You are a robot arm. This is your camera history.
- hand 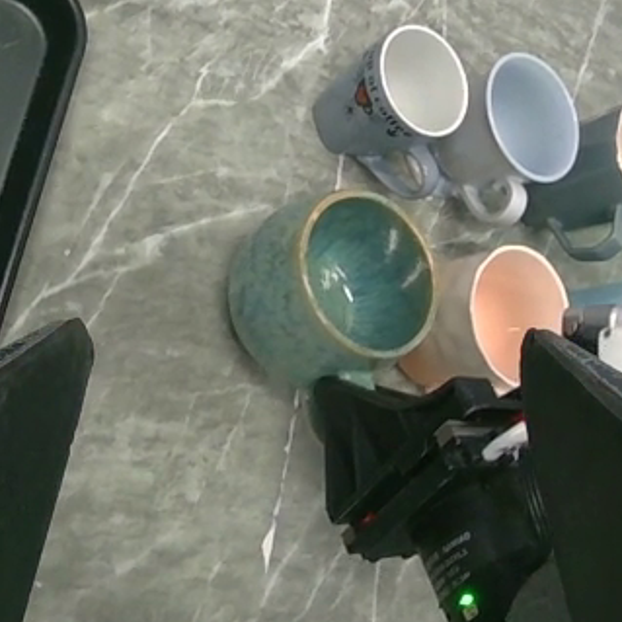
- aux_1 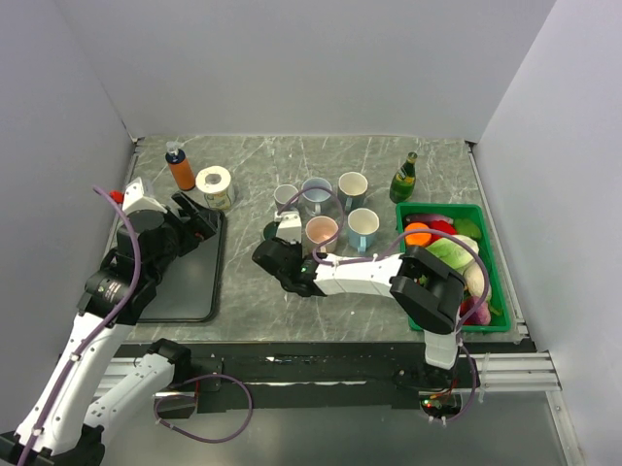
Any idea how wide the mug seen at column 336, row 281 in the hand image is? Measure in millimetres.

It's about 116mm across.

